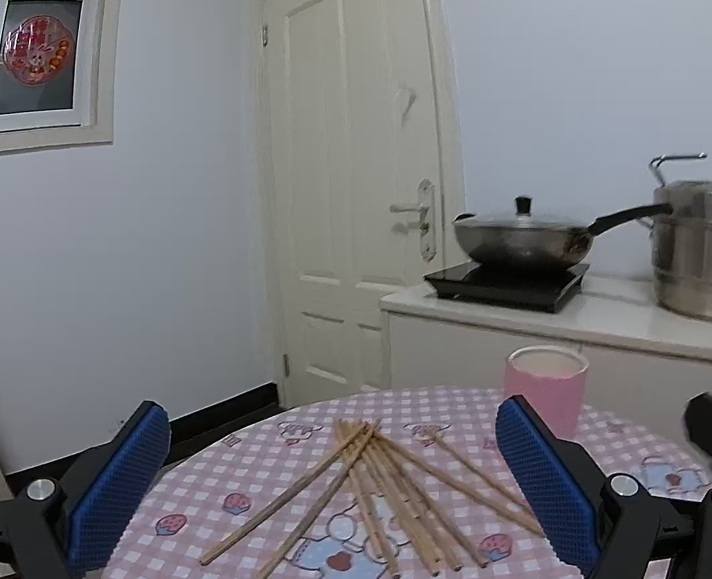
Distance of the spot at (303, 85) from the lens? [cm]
Approximately 150.2 centimeters.
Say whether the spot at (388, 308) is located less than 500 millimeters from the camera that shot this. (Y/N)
N.
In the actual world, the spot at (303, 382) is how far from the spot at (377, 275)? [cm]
Approximately 68.9 centimeters.
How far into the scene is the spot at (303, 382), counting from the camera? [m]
Approximately 1.836 meters.
